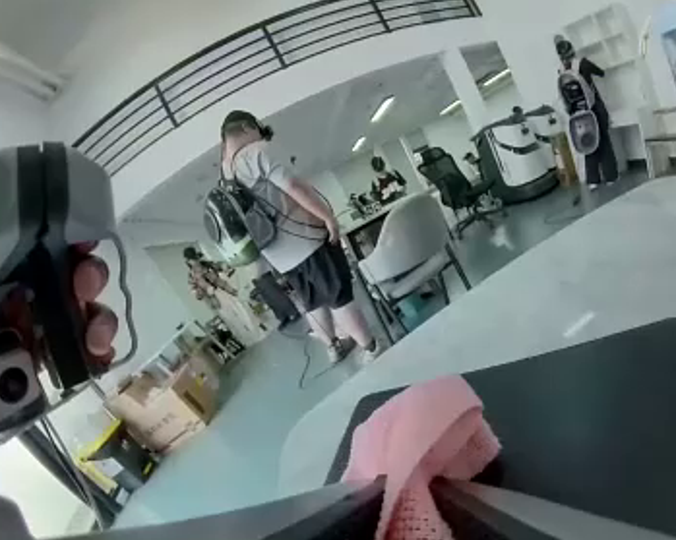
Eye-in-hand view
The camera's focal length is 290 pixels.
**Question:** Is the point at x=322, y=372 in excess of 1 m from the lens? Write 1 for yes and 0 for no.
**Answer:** 1

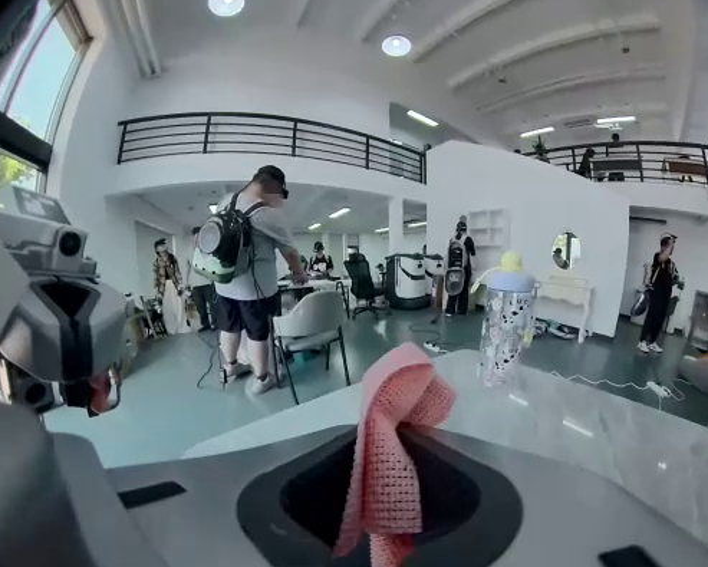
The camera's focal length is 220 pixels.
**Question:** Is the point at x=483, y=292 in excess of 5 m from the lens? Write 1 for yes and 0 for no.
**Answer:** 0

